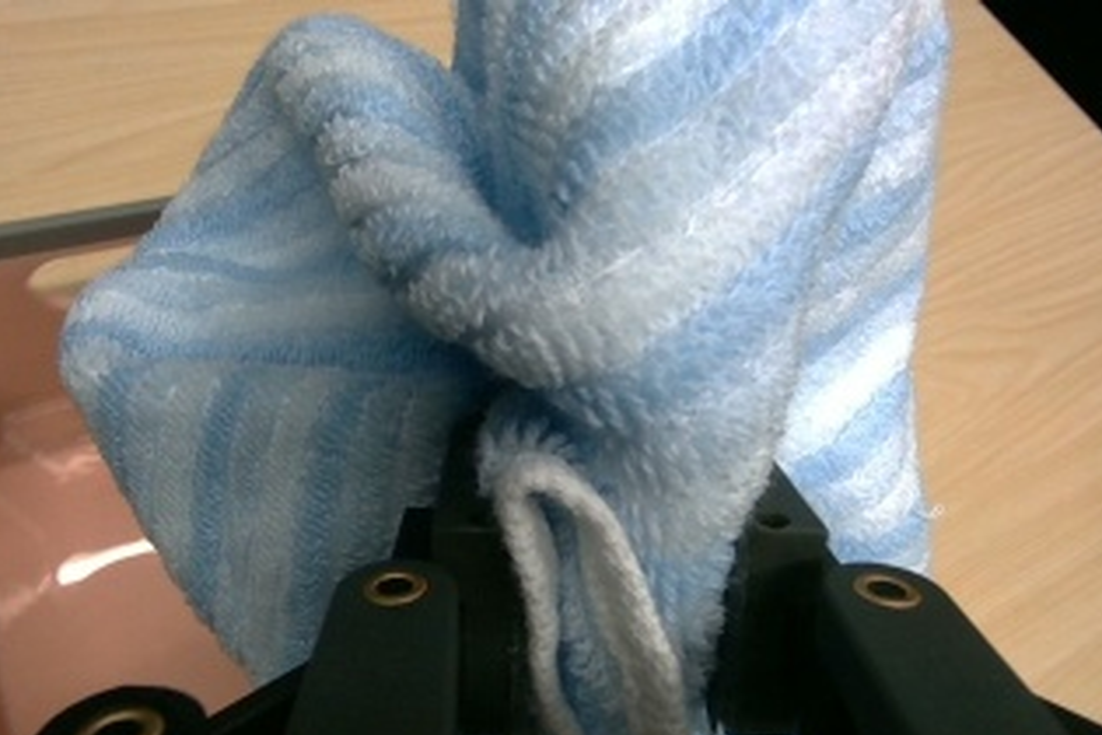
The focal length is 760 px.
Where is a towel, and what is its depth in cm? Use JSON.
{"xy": [575, 236], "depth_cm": 7.5}
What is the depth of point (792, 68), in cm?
7.7
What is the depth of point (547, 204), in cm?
7.8
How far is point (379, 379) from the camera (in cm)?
9.7
